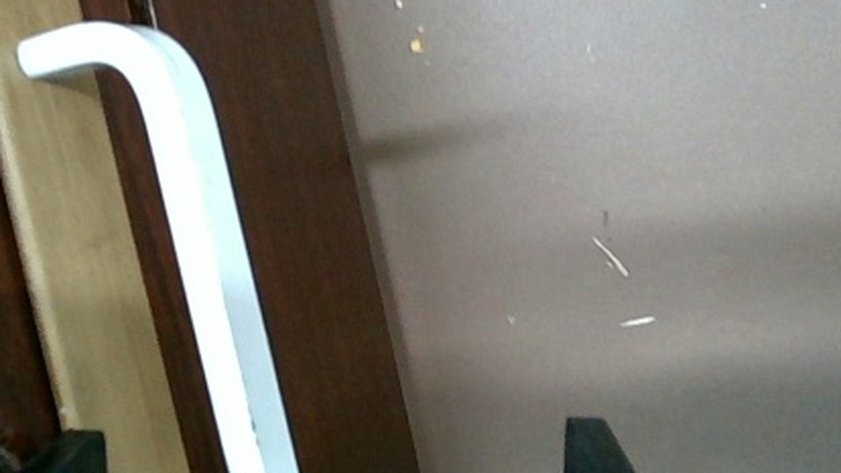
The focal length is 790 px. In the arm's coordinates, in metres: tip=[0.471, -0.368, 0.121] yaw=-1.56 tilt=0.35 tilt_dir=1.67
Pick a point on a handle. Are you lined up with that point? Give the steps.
Handle: at (165, 80)
Going straight down, the gripper lands at: (332, 436)
Gap right in the picture ≈ -0.020 m
Gap up in the picture ≈ 0.075 m
Picture right, in the arm's axes = (cos(yaw), sin(yaw)) = (cos(-1.56), sin(-1.56)) = (0.011, -1.000)
Picture up, in the arm's axes = (-sin(yaw), cos(yaw)) = (1.000, 0.011)
Move = gap right · picture right + gap up · picture up = -0.020 · (0.011, -1.000) + 0.075 · (1.000, 0.011) = (0.075, 0.021) m
New position = tip + move = (0.471, -0.368) + (0.075, 0.021) = (0.546, -0.347) m
Length of the move = √(0.075² + 0.021²) = 0.078 m
Lined up (within 0.02 m)? 0.078 ≥ 0.02, so no
